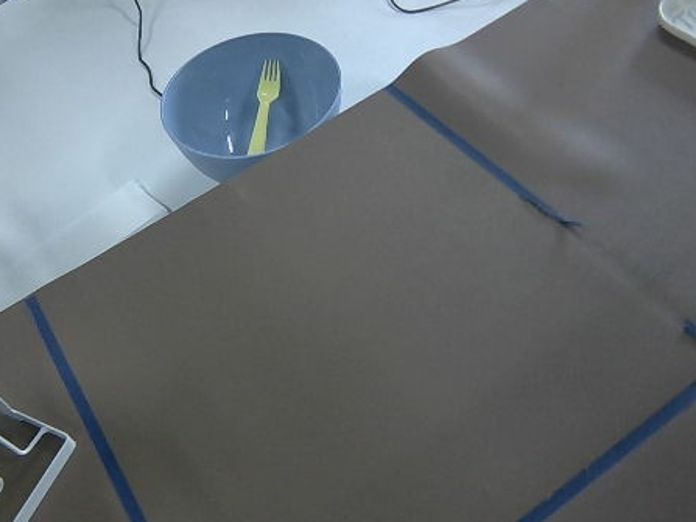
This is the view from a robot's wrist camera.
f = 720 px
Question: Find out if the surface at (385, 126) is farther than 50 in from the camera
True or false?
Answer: False.

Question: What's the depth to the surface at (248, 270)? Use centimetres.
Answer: 61.4

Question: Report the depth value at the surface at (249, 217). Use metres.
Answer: 0.649

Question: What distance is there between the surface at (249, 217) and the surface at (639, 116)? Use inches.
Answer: 14.3

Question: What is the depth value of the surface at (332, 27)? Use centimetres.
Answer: 97.0

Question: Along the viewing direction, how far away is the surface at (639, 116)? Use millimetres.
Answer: 673

